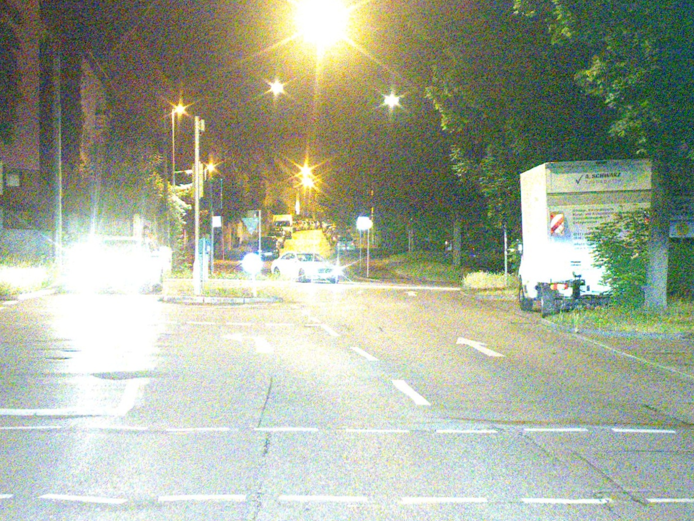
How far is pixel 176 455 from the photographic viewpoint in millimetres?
12899

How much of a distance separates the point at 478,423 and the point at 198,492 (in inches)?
178

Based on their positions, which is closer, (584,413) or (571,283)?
(584,413)

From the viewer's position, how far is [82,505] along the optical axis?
33.9 ft

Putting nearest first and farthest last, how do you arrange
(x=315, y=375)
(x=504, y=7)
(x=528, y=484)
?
(x=528, y=484)
(x=315, y=375)
(x=504, y=7)

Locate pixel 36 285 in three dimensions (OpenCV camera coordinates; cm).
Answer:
(-724, 57, 4239)

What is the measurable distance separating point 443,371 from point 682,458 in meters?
8.05

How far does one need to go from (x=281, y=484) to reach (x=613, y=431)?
418 centimetres

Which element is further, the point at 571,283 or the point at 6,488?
the point at 571,283

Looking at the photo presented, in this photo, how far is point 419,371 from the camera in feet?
68.3

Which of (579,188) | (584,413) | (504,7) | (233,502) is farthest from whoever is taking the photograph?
(504,7)

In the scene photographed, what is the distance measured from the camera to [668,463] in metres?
12.5

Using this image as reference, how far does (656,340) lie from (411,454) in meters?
15.1

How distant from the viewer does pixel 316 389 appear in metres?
18.5

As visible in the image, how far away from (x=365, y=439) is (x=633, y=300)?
19.3 meters

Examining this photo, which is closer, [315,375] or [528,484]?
[528,484]

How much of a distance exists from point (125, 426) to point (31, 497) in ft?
13.6

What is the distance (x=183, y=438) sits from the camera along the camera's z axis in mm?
14057

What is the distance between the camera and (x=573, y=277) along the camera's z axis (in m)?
34.8

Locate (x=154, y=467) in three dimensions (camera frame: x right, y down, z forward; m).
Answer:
(-1.29, 1.37, 12.17)

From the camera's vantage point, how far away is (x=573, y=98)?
150ft

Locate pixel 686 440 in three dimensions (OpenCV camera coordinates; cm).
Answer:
(264, 139, 1418)

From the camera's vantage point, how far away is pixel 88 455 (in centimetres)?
1270
